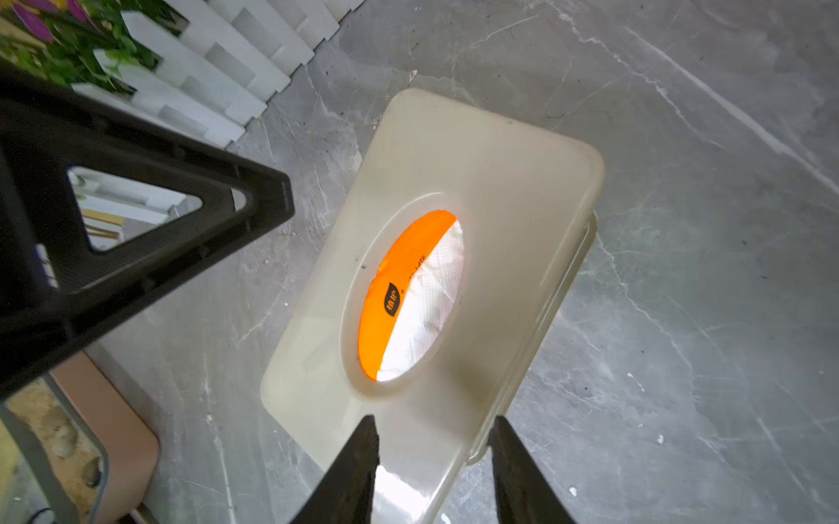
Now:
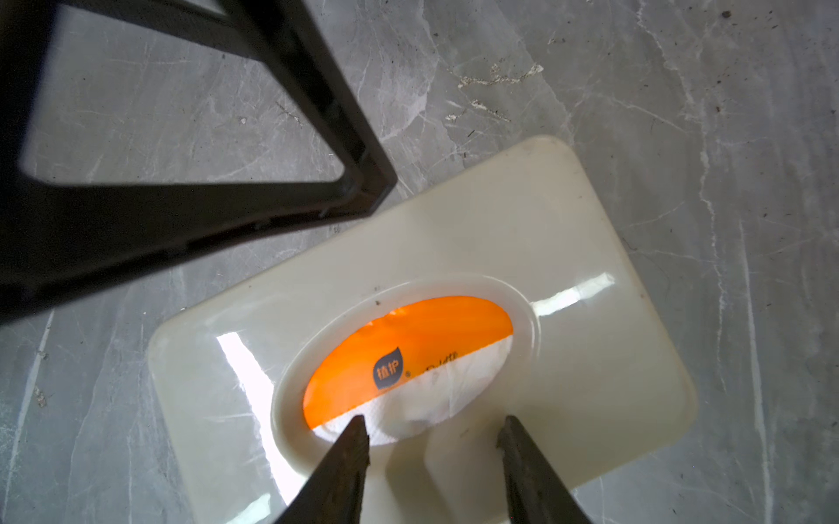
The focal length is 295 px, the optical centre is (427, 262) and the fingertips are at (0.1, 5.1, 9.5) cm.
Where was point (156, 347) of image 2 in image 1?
[276, 393]
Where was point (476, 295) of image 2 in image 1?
[419, 217]
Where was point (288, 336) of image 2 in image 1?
[331, 328]
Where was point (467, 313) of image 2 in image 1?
[419, 230]
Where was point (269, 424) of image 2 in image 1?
[353, 394]
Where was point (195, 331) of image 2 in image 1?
[289, 361]
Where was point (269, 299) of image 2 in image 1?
[310, 311]
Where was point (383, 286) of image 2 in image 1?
[361, 254]
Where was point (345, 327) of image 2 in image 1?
[358, 298]
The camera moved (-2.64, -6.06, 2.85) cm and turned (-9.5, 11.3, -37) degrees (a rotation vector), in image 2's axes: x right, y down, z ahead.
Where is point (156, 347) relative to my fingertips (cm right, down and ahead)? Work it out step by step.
Same point in image 1: (276, 393)
Lens distortion: small
With the camera's turn undone = (276, 393) rotated by (9.5, -11.3, 37) degrees = (161, 209)
Shift in y = 209 - 347 = -138 px
Pixels from centre = 209 - 262 = -53 px
Depth = (focal length * move down - pixels from centre * move ahead) / shift = (295 * (-6.06) - (-53) * 2.85) / (-138) = (-1787.7 - (-151.05)) / (-138) = -1636.65 / (-138) = 11.9 cm
Right of the camera: about -11.0 cm
Down from the camera: about 3.2 cm
From the fingertips = (right, down, depth) - fingertips = (-11.0, 3.2, 11.9) - (0.1, 5.1, 9.5) = (-11.1, -1.9, 2.4) cm
If I closed now, would that point be between the fingertips? no
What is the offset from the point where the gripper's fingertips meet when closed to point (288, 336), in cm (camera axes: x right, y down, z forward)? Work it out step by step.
Same point in image 1: (331, 328)
Lens distortion: small
With the camera's turn undone = (331, 328) rotated by (9.5, -11.3, 37) degrees = (259, 189)
Shift in y = 189 - 336 = -147 px
Pixels from centre = 189 - 262 = -73 px
Depth = (focal length * move down - pixels from centre * move ahead) / shift = (295 * (-6.06) - (-73) * 2.85) / (-147) = (-1787.7 - (-208.05)) / (-147) = -1579.65 / (-147) = 10.7 cm
Right of the camera: about -5.1 cm
Down from the camera: about 2.5 cm
From the fingertips = (right, down, depth) - fingertips = (-5.1, 2.5, 10.7) - (0.1, 5.1, 9.5) = (-5.2, -2.6, 1.2) cm
If I closed now, would that point be between the fingertips? no
